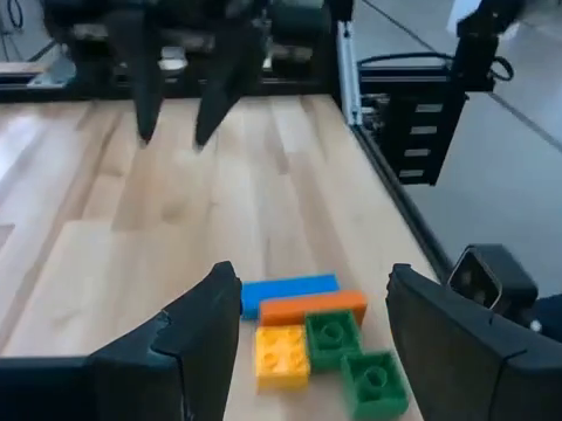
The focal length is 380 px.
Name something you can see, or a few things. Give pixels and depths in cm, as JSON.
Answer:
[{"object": "blocks", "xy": [312, 333], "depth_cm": 24.2}]

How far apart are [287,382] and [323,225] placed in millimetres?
161

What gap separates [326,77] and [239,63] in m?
0.361

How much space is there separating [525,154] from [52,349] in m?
2.327

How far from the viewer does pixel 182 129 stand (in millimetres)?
498

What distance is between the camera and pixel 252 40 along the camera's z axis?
0.800 ft

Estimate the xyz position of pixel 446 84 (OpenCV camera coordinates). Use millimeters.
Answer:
(270, -206, 618)

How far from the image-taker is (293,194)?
394 millimetres

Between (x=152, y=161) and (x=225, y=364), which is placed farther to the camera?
(x=152, y=161)

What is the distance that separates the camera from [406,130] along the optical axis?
25.54 inches

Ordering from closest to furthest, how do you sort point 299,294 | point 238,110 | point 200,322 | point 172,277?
point 200,322
point 299,294
point 172,277
point 238,110

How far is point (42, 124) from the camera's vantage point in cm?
49.6

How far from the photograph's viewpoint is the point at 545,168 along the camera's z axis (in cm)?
192.3

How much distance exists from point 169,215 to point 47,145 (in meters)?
0.215

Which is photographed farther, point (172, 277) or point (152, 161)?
point (152, 161)

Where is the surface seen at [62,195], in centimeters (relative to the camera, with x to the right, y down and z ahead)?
(-22.0, -1.5, 38.0)

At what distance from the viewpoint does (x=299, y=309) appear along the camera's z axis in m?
0.254

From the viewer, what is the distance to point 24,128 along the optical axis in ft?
1.594
